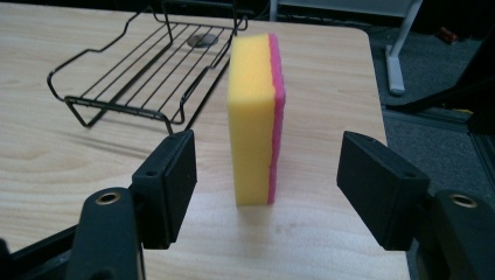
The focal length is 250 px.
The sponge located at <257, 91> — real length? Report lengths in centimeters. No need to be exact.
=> 12 cm
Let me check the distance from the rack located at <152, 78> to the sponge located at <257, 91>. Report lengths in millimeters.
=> 247 mm
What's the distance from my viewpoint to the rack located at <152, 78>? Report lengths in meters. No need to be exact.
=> 0.33 m
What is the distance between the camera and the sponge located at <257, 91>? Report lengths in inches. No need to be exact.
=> 5 in
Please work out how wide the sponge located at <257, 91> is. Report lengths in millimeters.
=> 27 mm
